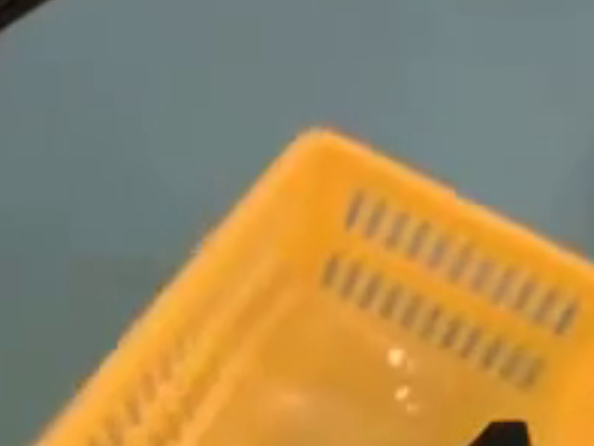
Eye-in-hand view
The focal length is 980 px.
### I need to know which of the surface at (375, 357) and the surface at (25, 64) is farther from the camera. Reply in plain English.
Comparing the surface at (375, 357) with the surface at (25, 64), the object at greater depth is the surface at (25, 64).

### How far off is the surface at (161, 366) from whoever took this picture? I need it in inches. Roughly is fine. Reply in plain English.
The distance from the camera to the surface at (161, 366) is 9 in.

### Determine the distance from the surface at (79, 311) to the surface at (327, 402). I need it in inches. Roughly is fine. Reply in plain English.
The real-world distance between the surface at (79, 311) and the surface at (327, 402) is approximately 3 in.

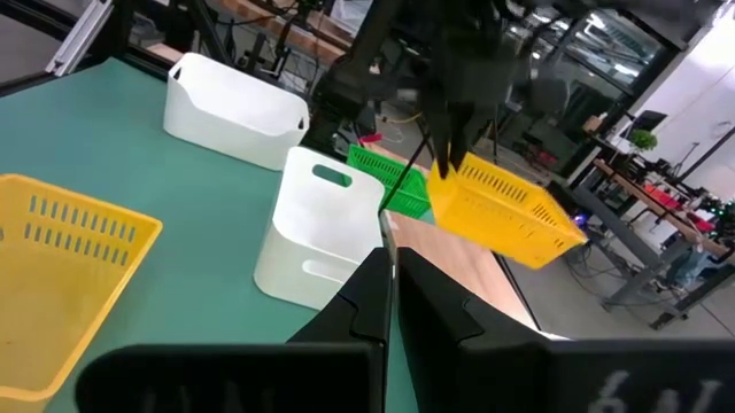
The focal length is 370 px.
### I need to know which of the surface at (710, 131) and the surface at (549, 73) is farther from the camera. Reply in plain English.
Comparing the surface at (710, 131) with the surface at (549, 73), the object at greater depth is the surface at (710, 131).

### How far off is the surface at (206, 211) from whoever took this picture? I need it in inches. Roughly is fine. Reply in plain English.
The distance from the camera to the surface at (206, 211) is 16 in.

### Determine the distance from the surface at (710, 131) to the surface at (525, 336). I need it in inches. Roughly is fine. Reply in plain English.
The real-world distance between the surface at (710, 131) and the surface at (525, 336) is approximately 199 in.

